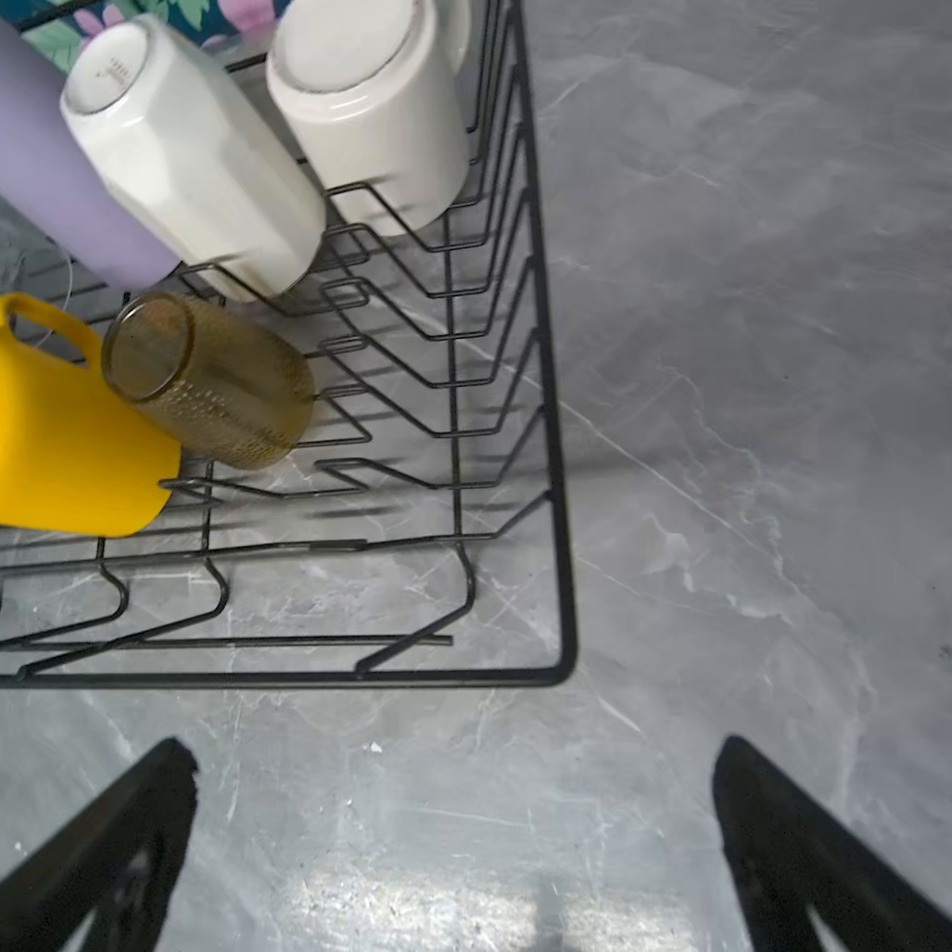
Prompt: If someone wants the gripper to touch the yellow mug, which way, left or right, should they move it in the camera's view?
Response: left

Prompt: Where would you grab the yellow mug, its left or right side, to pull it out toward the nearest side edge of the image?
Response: left

